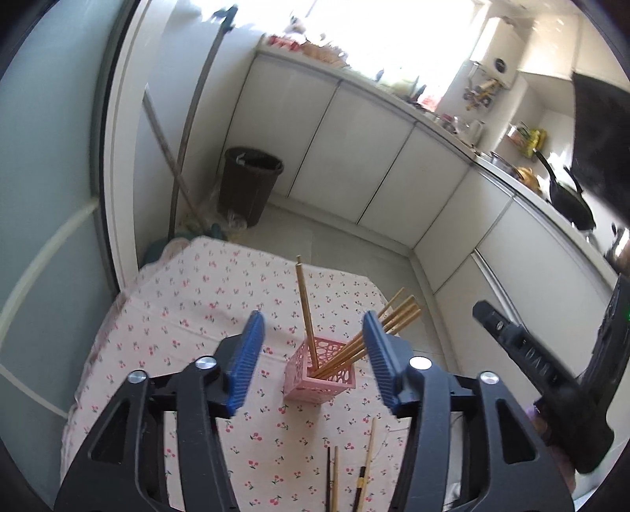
**whats closer to the camera the dark waste bin seen at (252, 185) or the cherry-print tablecloth seen at (189, 299)**
It looks like the cherry-print tablecloth is nearer.

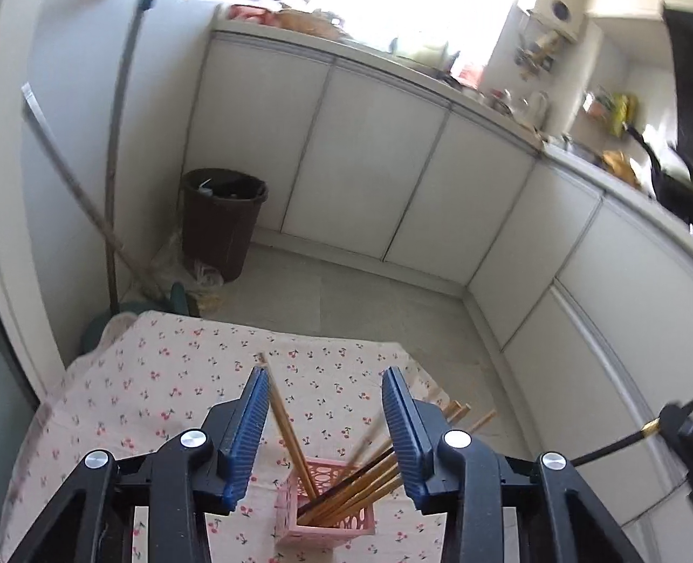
**whats closer to the camera the cherry-print cloth seen at (156, 384) or the dark bin seen at (223, 220)**
It looks like the cherry-print cloth is nearer.

